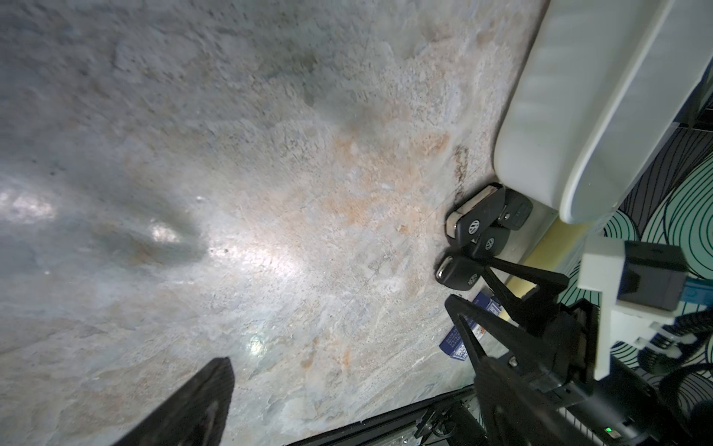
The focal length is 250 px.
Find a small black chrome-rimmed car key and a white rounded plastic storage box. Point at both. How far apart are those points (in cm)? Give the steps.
Small black chrome-rimmed car key: pixel (469, 220), depth ≈ 20.3 cm
White rounded plastic storage box: pixel (620, 58), depth ≈ 12.9 cm
Gap across the image ≈ 8.8 cm
Depth gap = 20.3 - 12.9 = 7.4 cm
Distance = √(gap across the image² + depth gap²) = √(8.8² + 7.4²) = 11.5 cm
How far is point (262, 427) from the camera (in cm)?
19.9
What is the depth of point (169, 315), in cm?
12.0
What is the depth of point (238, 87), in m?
0.096
